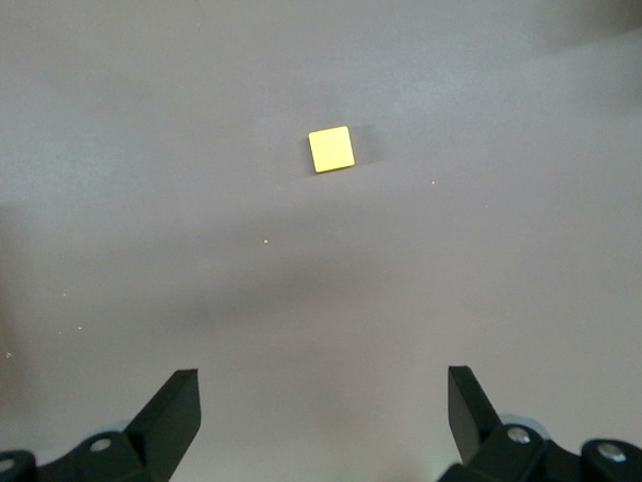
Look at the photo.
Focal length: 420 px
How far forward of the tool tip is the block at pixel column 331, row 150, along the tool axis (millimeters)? Approx. 381 millimeters.
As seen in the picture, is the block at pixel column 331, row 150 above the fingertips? Yes.
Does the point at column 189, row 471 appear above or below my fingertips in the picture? Below.
